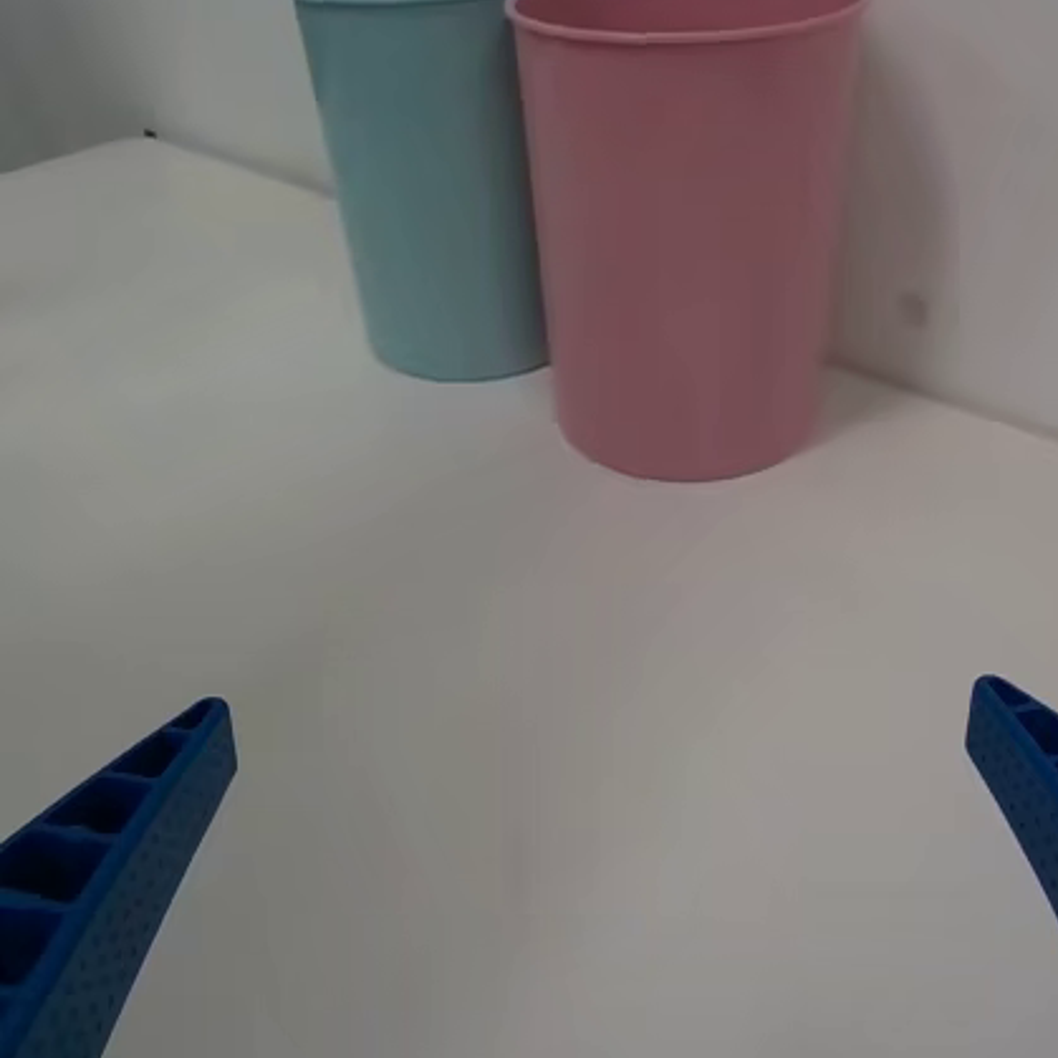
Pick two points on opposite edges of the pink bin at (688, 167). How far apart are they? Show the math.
True size ≈ 14.0 cm
Edge pixels: (539, 222), (837, 222)
Apparent size = 837 - 539 = 298 px
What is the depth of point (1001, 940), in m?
0.308
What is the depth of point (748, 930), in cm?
31.5
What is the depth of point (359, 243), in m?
0.582
